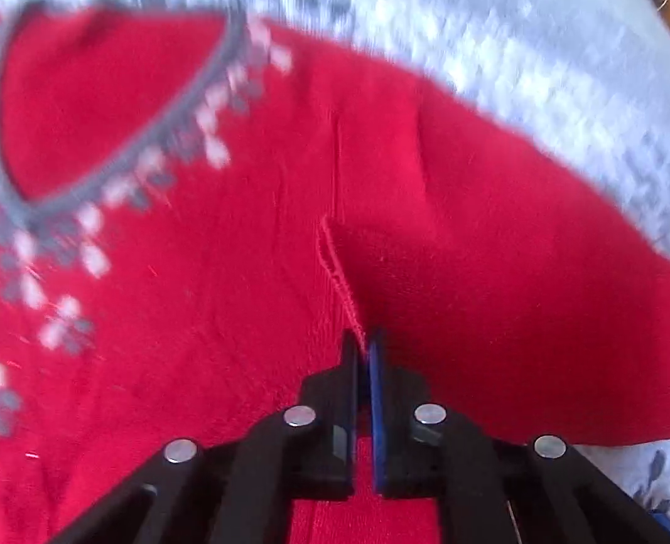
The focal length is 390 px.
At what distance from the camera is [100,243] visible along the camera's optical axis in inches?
5.31

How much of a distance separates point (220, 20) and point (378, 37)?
0.324 ft

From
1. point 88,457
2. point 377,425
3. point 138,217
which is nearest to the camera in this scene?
point 377,425

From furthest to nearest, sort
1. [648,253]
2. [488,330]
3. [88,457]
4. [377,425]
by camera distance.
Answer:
[648,253], [488,330], [88,457], [377,425]

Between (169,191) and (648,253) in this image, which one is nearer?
(169,191)

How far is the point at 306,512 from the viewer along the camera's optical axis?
12.9 centimetres

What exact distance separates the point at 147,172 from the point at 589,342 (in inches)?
9.29

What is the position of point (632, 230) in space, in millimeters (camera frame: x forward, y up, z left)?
(213, 25, -210)

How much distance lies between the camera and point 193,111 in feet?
0.53

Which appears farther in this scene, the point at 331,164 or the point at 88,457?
the point at 331,164

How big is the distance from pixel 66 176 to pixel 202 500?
5.70 inches

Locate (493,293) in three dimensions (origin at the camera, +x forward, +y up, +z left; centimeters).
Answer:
(17.0, -1.1, -7.4)

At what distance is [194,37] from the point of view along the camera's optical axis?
17.1 cm

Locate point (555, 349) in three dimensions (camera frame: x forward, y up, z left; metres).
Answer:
(0.169, -0.041, -0.110)

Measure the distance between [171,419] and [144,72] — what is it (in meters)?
0.16

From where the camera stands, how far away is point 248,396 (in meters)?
0.14

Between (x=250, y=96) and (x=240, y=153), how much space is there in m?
0.03

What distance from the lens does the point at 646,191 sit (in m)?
0.24

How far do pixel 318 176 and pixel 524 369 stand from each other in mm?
132

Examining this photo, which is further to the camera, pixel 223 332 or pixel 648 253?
pixel 648 253

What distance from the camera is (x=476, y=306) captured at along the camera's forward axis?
0.545ft

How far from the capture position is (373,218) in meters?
0.17

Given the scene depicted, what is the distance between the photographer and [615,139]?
24.3cm
